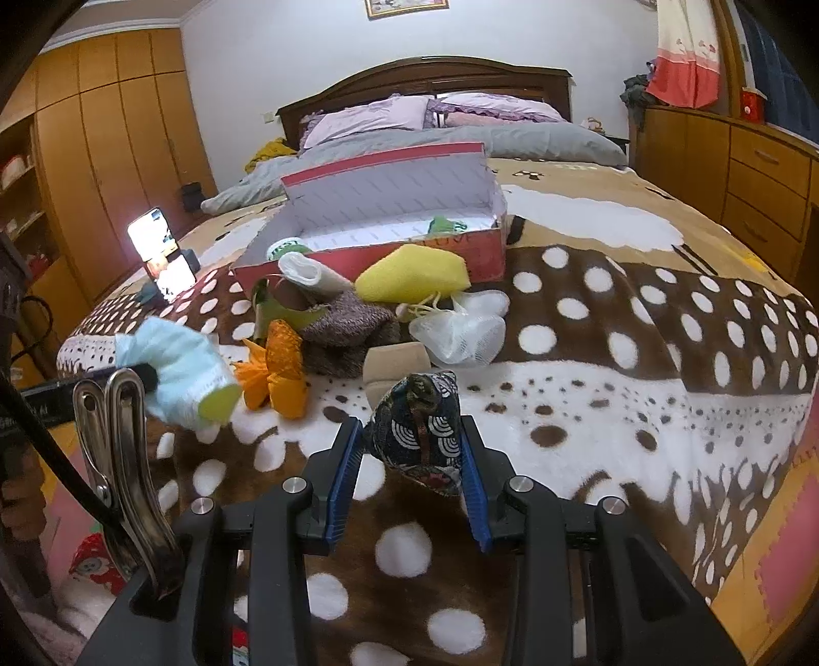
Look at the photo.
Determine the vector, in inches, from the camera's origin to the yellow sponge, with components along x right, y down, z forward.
(0.0, -1.7, 7.5)
